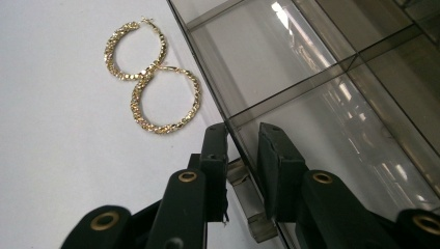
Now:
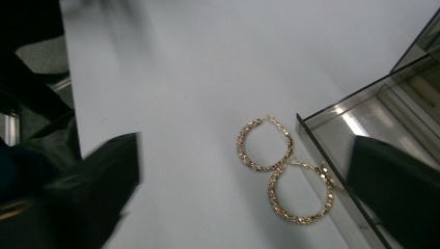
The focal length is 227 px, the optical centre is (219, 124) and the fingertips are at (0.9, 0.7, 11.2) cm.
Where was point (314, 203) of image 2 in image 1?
[180, 110]
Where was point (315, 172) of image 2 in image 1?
[186, 76]
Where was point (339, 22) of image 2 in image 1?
out of view
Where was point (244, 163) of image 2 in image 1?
[111, 73]
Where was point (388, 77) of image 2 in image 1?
out of view
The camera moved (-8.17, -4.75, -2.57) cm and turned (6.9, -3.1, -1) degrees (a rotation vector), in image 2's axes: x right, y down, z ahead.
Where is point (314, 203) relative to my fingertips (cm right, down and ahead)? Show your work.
Match in image 1: (180, 110)
Lens distortion: small
With the camera's turn undone = (180, 110) rotated by (-6.9, 3.1, 1) degrees = (193, 137)
Disparity in x = 193 - 314 = -121 px
Pixels from centre = 193 - 219 = -26 px
Depth = (focal length · move right - pixels from centre · move ahead) / disparity = (227 · (-8.17) - (-26) · (-2.57)) / (-121) = (-1854.59 - 66.82) / (-121) = -1921.41 / (-121) = 15.9 cm
Right of the camera = (x - centre x) · depth / focal length = (314 - 219) · 15.9 / 227 = 6.7 cm
Down from the camera = (y - centre y) · depth / focal length = (203 - 124) · 15.9 / 227 = 5.5 cm
From the fingertips = (right, down, depth) - fingertips = (6.7, 5.5, 15.9) - (0.9, 0.7, 11.2) = (5.8, 4.8, 4.7) cm
Would the fingertips close on that exact spot? no
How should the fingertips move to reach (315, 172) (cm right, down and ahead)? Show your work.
Match in image 1: (186, 76)
Lens distortion: small
With the camera's turn undone = (186, 76) rotated by (-6.9, 3.1, 1) degrees = (200, 104)
Disparity in x = 200 - 315 = -115 px
Pixels from centre = 200 - 219 = -19 px
Depth = (focal length · move right - pixels from centre · move ahead) / disparity = (227 · (-8.17) - (-19) · (-2.57)) / (-115) = (-1854.59 - 48.83) / (-115) = -1903.42 / (-115) = 16.6 cm
Right of the camera ≈ 7.1 cm
Down from the camera ≈ 3.6 cm
From the fingertips = (right, down, depth) - fingertips = (7.1, 3.6, 16.6) - (0.9, 0.7, 11.2) = (6.2, 2.9, 5.4) cm
Would the fingertips close on that exact spot? no
